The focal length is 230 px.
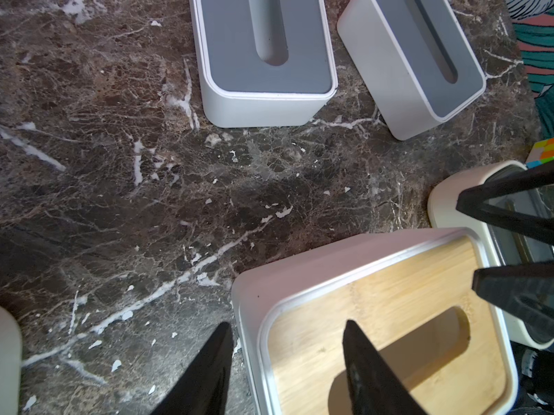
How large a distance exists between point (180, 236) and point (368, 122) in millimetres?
262

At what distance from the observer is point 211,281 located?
0.23 meters

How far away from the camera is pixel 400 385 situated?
0.06 metres

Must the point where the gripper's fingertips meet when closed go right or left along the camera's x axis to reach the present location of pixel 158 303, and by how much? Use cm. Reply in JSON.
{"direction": "left", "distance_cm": 10.7}

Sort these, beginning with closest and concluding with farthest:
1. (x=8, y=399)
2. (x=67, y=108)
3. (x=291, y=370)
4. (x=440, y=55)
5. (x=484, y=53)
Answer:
1. (x=291, y=370)
2. (x=8, y=399)
3. (x=67, y=108)
4. (x=440, y=55)
5. (x=484, y=53)

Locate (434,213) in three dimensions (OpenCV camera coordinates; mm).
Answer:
(208, 7, 300)

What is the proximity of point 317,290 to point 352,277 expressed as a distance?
24mm

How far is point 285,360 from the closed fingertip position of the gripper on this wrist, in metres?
0.03

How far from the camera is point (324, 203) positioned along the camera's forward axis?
270mm

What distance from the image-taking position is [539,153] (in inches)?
15.18

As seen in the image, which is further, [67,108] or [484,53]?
[484,53]

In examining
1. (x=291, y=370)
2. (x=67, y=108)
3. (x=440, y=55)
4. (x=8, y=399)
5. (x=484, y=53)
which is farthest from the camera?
(x=484, y=53)

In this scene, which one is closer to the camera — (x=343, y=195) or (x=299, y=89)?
(x=299, y=89)

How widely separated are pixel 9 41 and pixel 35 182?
114 mm

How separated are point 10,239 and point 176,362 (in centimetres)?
15.7

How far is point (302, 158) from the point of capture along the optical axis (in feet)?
0.88

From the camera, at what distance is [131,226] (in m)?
0.21

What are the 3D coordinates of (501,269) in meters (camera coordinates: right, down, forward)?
(0.103, 0.027, 0.104)

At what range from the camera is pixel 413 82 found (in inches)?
9.97

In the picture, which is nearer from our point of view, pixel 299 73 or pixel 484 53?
pixel 299 73

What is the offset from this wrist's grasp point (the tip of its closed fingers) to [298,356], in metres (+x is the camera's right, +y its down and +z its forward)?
(0.008, 0.024, 0.026)

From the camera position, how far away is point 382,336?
13.9cm

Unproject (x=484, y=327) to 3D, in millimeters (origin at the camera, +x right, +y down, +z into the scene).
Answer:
(150, 81, 164)

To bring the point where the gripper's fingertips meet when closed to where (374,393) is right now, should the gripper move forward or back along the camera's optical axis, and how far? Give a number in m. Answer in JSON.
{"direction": "back", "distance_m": 0.033}

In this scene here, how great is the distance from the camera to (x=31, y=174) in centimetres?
19.3

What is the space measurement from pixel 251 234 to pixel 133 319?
12.0 cm

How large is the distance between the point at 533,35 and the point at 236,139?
678mm
